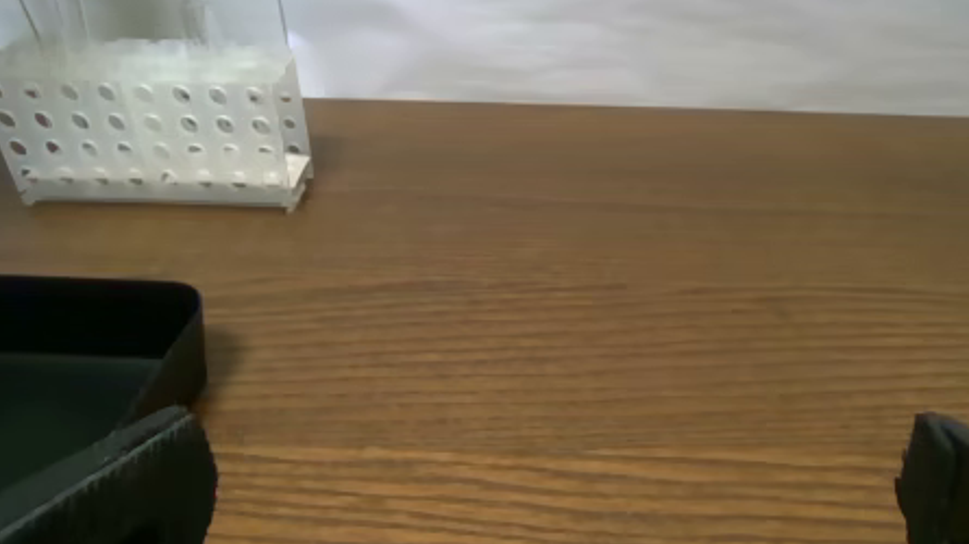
> Measure the gap from the fingertips to the tray @ (18, 366).
about 13.8 inches
